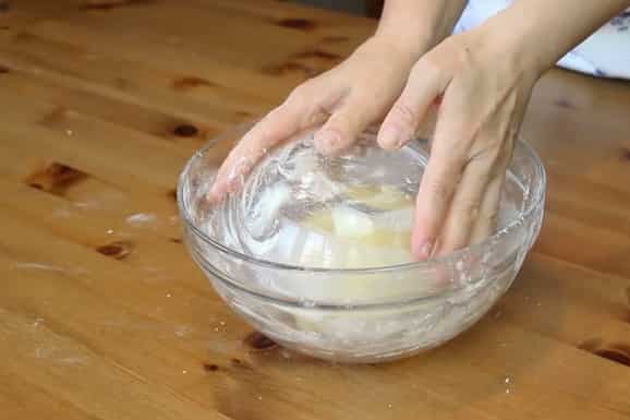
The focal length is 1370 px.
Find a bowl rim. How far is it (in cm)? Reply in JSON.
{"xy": [379, 268], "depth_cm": 86.1}
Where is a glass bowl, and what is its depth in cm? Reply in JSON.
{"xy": [366, 294], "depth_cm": 87.5}
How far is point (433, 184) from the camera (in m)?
0.933
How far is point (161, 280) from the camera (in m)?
1.022
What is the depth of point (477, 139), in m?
0.958
